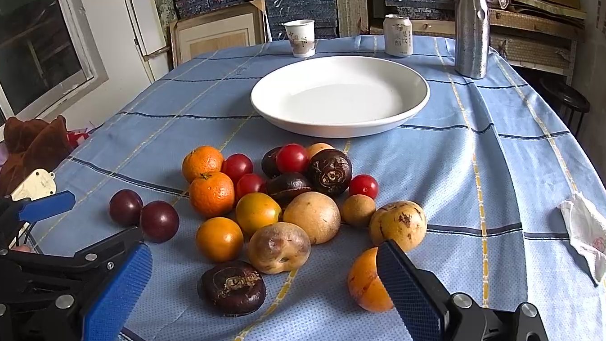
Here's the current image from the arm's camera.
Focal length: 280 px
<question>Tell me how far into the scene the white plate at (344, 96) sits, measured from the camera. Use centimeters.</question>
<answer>39.3 cm.</answer>
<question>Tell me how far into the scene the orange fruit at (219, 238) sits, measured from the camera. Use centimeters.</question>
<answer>20.0 cm.</answer>
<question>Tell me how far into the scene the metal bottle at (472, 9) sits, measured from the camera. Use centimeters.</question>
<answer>32.5 cm.</answer>
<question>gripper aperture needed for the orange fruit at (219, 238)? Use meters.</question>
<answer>0.036 m.</answer>
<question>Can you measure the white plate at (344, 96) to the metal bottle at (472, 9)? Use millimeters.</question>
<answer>305 mm.</answer>
